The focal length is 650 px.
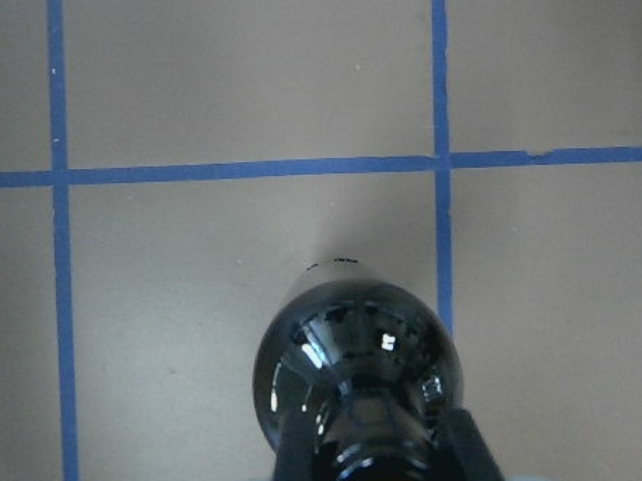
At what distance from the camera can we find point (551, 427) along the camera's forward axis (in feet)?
1.384

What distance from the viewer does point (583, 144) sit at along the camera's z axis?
40.9 cm

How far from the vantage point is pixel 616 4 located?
40.3cm

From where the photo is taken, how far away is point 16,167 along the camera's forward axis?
1.344ft

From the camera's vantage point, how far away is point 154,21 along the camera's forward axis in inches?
15.87

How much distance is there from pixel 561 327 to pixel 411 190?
0.430 ft

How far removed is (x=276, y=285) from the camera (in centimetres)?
41.5

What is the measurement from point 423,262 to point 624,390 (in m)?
0.156

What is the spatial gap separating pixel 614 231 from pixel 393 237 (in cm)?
14.3

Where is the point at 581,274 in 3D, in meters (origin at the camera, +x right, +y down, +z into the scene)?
(0.168, 0.022, 0.415)

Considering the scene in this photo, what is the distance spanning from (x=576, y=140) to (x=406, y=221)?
0.121 m

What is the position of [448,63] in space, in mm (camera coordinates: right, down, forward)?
(81, -113, 405)

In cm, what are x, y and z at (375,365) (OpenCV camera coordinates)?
(1.6, 3.7, 19.2)

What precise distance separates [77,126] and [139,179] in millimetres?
51

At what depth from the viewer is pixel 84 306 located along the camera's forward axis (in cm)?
41.6

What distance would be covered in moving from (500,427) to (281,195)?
0.206 meters

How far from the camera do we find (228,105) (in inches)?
16.02

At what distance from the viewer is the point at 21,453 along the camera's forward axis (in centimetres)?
42.3
